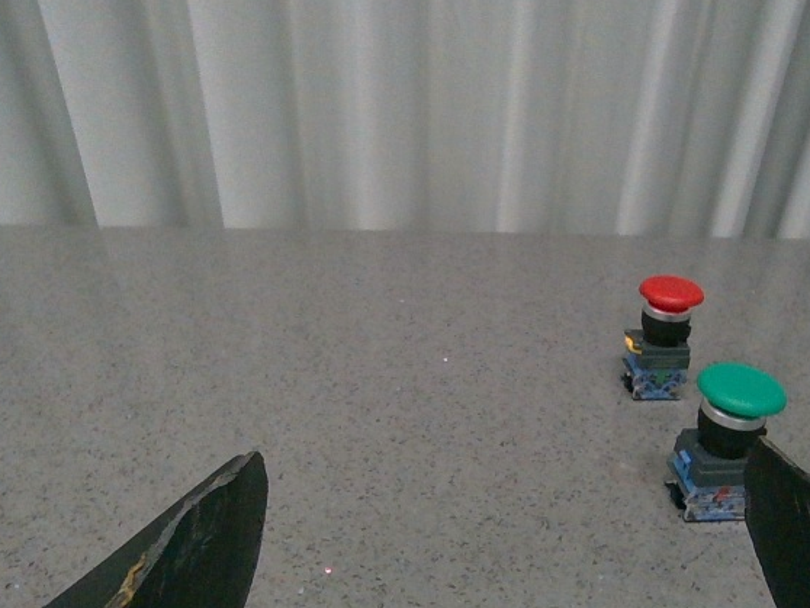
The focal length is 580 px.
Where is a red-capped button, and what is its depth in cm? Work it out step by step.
Location: (669, 292)
Edges: (639, 289), (703, 298)
Size in the image = √((703 − 639)² + (298 − 289)²) = 65 px
Physical size ≈ 3.8 cm
Depth = focal length × physical size ÷ size in the image = 580 × 3.8 ÷ 65 = 33.9 cm
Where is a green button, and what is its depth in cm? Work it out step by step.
Location: (743, 392)
Edges: (701, 390), (783, 390)
Size in the image = 783 − 701 = 82 px
Physical size ≈ 3.7 cm
Depth = focal length × physical size ÷ size in the image = 580 × 3.7 ÷ 82 = 26.2 cm
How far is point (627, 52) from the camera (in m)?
0.593
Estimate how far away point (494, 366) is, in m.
0.421
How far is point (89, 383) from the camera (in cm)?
39.2
